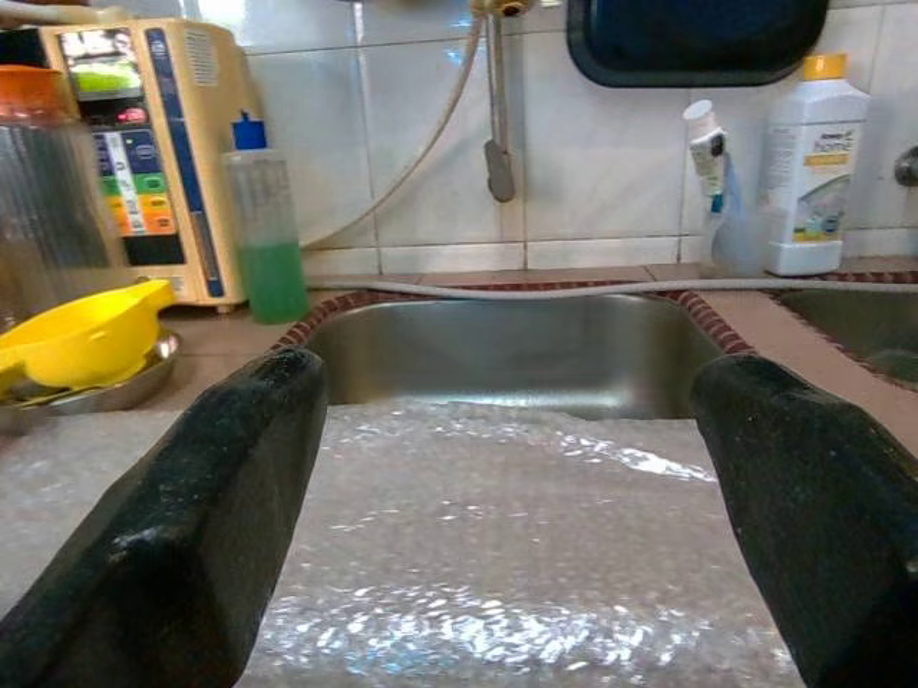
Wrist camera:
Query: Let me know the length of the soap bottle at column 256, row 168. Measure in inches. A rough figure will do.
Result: 8 in.
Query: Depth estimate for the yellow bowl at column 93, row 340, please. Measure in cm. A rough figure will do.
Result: 41 cm.
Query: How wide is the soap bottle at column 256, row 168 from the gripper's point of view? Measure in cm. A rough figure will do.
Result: 5 cm.
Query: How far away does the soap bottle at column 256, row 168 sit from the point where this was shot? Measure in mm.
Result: 535 mm.
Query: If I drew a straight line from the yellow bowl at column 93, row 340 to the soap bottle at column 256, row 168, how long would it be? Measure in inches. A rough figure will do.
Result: 8 in.
